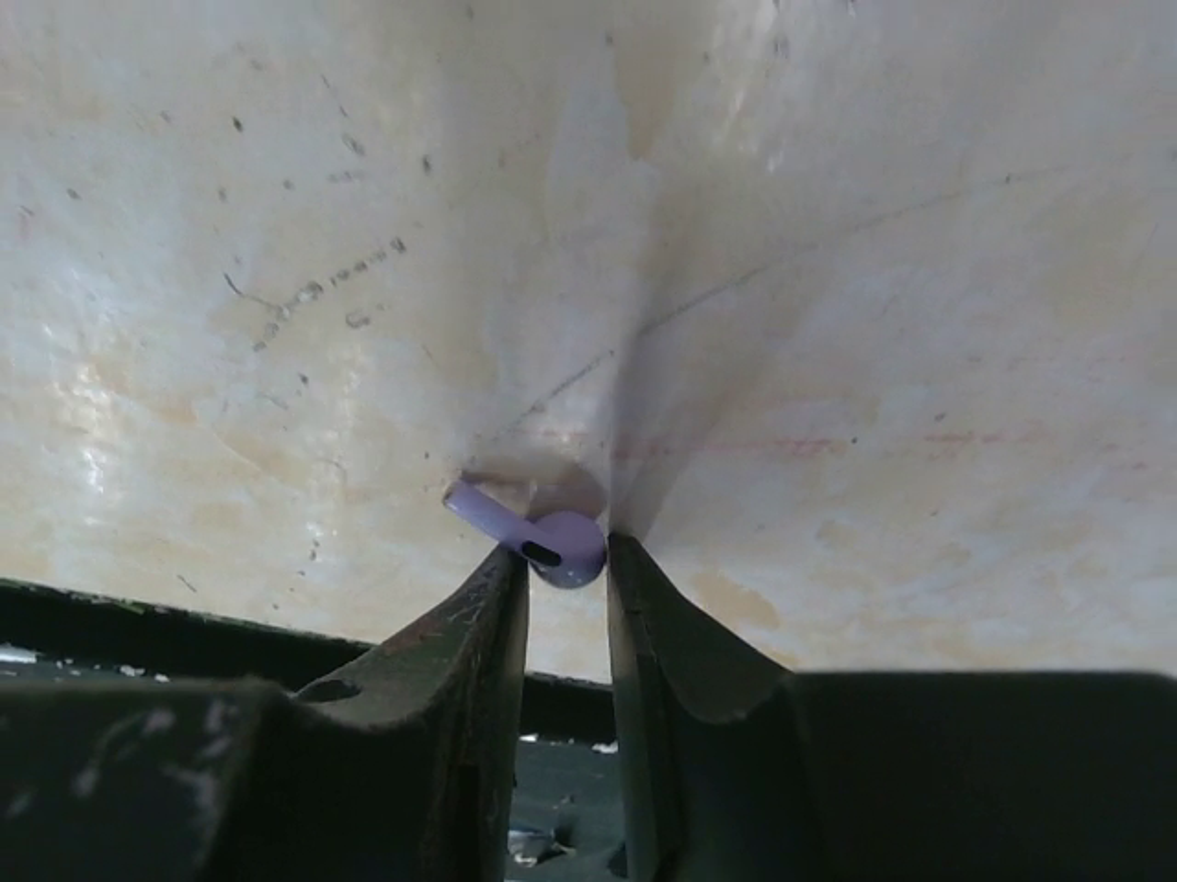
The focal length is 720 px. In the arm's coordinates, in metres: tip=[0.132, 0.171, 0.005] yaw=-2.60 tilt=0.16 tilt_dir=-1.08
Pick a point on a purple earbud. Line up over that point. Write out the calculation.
Purple earbud: pixel (561, 546)
Spot straight below the gripper: (570, 544)
Gap right in the picture ≈ -0.001 m
Gap up in the picture ≈ 0.008 m
Picture right, in the arm's axes = (cos(yaw), sin(yaw)) = (cos(-2.60), sin(-2.60)) = (-0.857, -0.516)
Picture up, in the arm's axes = (-sin(yaw), cos(yaw)) = (0.516, -0.857)
Move = gap right × picture right + gap up × picture up = -0.001 × (-0.857, -0.516) + 0.008 × (0.516, -0.857) = (0.005, -0.006) m
Target = tip + move = (0.132, 0.171) + (0.005, -0.006) = (0.137, 0.165) m
Length of the move = √(0.005² + (-0.006)²) = 0.008 m
Lined up before moving (within 0.02 m)? 0.008 < 0.02, so yes
